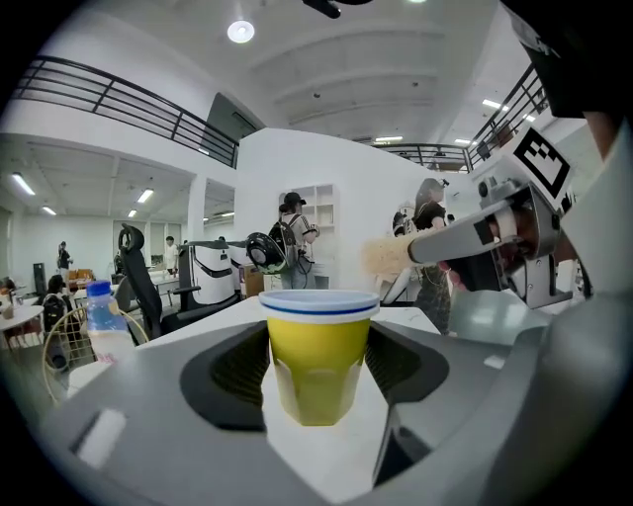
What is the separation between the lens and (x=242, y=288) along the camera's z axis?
2.134 metres

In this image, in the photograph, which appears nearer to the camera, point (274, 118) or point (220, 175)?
point (220, 175)

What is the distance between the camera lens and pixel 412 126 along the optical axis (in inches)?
181.57

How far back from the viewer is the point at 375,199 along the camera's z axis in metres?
2.117

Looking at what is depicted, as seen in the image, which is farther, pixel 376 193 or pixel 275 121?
pixel 275 121

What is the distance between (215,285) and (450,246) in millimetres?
2188

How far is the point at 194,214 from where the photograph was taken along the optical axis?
2.195 meters

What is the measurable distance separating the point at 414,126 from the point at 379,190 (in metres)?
6.020

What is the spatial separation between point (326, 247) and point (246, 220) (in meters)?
1.774

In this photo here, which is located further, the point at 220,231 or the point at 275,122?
the point at 220,231

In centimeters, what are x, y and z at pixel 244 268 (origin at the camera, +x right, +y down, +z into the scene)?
(-105.1, 26.9, 208.8)

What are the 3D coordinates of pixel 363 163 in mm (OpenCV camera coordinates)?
(773, -1404, 2150)

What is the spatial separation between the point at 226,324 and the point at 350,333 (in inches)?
18.68

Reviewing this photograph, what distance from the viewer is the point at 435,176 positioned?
182.0 centimetres

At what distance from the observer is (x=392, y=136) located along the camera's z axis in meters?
5.511

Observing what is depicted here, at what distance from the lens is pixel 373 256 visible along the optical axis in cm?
15.6

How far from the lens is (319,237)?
2.316 m

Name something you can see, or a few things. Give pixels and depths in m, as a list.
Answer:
- yellow cup [317, 369]: 0.058 m
